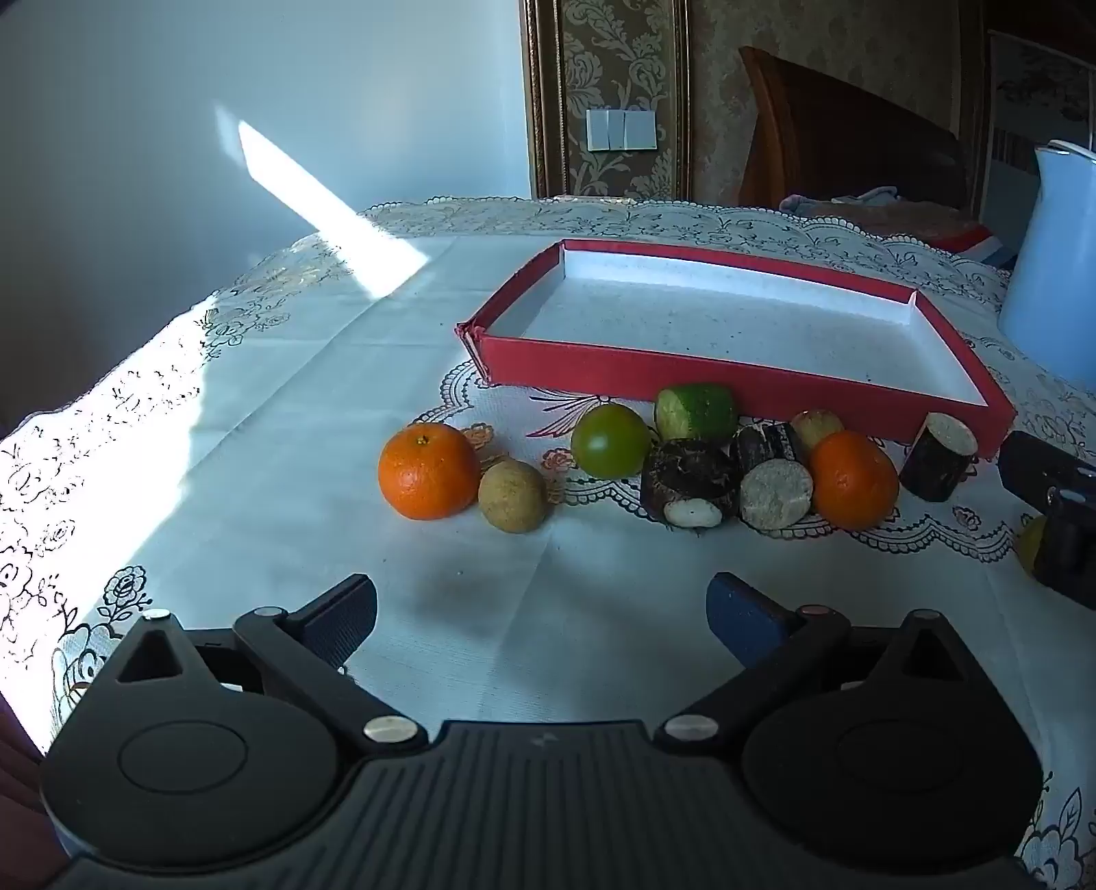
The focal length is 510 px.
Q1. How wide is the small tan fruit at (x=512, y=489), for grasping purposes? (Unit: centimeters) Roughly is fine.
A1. 3 centimeters

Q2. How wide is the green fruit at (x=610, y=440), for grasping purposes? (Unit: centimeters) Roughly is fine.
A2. 3 centimeters

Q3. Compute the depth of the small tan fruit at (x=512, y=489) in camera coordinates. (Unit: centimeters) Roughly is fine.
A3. 19 centimeters

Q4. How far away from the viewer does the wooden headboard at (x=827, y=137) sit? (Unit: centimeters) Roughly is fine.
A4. 107 centimeters

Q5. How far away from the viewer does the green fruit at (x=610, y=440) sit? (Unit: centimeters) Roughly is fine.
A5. 21 centimeters

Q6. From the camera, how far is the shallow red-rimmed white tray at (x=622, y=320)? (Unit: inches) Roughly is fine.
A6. 14 inches

